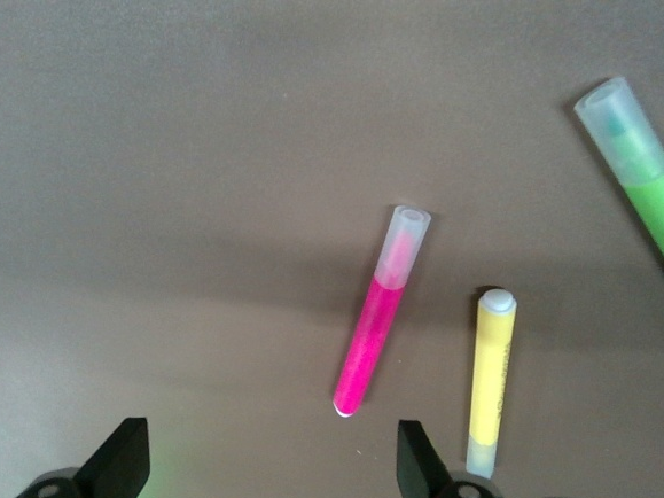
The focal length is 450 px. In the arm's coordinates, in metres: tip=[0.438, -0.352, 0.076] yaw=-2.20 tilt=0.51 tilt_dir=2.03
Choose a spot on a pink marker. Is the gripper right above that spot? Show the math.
Pink marker: pixel (407, 228)
Spot straight below the gripper: (321, 314)
Offset right in the picture: about 0.039 m
Offset up in the picture: about 0.059 m
Picture right, in the arm's axes = (cos(yaw), sin(yaw)) = (cos(-2.20), sin(-2.20)) = (-0.589, -0.808)
Picture up, in the arm's axes = (-sin(yaw), cos(yaw)) = (0.808, -0.589)
Move = offset right * picture right + offset up * picture up = 0.039 * (-0.589, -0.808) + 0.059 * (0.808, -0.589) = (0.025, -0.066) m
New position = tip + move = (0.438, -0.352) + (0.025, -0.066) = (0.463, -0.418) m
Length of the move = sqrt(0.025^2 + (-0.066)^2) = 0.071 m
Lined up (within 0.02 m)? 0.071 >= 0.02, so no
